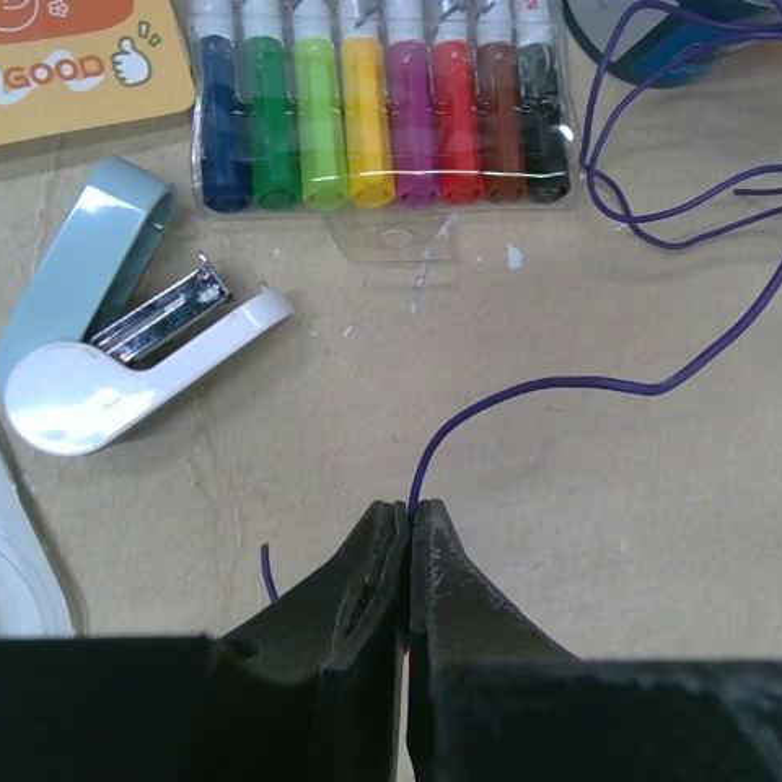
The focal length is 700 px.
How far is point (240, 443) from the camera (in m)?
0.190
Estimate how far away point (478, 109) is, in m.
0.188
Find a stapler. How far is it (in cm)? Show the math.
Pixel: (90, 375)
Endpoints: (42, 259), (179, 392)
Size in the image = sqrt((179 - 42)**2 + (392 - 259)**2) = 191 px
True size ~ 4.2 cm
Distance from the camera = focal length * true size / size in the image = 700 * 4.2 / 191 = 15.4 cm
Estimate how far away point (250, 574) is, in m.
0.192
